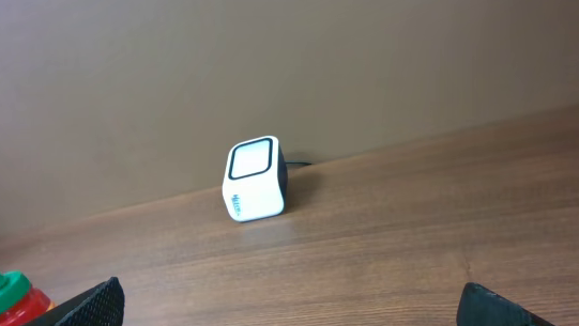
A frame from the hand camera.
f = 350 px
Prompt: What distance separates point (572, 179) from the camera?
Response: 38.4 cm

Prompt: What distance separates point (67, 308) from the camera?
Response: 7.4 cm

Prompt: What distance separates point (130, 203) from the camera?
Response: 74.7 cm

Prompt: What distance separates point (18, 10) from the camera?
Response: 59.3 cm

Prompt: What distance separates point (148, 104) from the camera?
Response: 63.7 cm

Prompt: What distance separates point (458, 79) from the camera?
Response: 54.2 cm

